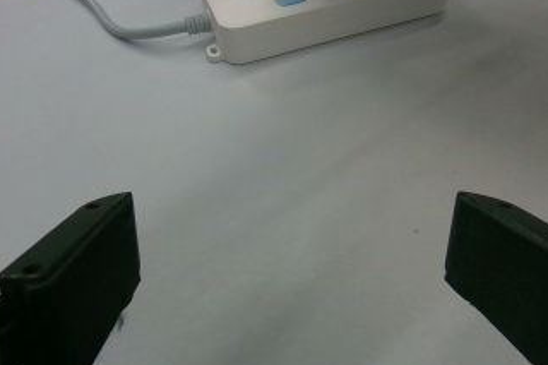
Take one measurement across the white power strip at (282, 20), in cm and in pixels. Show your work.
True size ≈ 13.8 cm
Edges: (211, 20), (411, 20)
Apparent size = 411 − 211 = 200 px
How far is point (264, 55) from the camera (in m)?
0.243
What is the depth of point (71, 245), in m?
0.070
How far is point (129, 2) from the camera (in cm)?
30.1
